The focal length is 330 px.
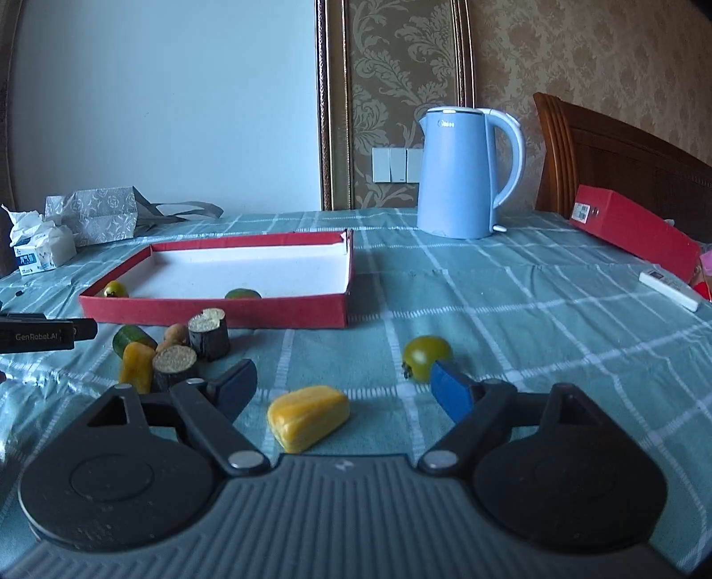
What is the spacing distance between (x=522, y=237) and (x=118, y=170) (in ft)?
3.58

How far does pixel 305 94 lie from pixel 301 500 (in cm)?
86.9

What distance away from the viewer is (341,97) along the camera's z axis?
2.362 feet

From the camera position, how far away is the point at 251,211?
857 millimetres

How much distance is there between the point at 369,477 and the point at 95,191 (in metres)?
0.79

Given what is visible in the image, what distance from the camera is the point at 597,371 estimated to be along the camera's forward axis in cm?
21.1

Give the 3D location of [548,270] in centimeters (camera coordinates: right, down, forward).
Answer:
(28.5, -1.7, 40.1)

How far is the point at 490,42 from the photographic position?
70.6 centimetres

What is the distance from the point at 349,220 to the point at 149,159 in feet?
2.10

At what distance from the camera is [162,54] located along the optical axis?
2.250 ft

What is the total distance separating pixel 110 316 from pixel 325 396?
27.3 cm

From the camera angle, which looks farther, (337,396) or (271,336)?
(271,336)

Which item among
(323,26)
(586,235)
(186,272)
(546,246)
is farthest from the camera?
(323,26)

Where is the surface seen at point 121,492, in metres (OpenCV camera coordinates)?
(-0.039, 0.037, 0.039)

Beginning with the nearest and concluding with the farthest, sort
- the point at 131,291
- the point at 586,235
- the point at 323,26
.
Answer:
the point at 131,291
the point at 586,235
the point at 323,26

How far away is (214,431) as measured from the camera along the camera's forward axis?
0.07 meters

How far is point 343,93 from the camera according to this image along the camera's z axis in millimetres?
717

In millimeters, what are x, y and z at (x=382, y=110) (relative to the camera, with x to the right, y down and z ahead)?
(98, -428, 745)

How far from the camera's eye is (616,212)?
0.45m

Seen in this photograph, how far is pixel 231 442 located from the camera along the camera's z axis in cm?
6.2

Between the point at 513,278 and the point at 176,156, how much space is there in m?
0.88

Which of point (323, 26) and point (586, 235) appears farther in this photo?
point (323, 26)

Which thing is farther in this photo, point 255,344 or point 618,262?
point 618,262
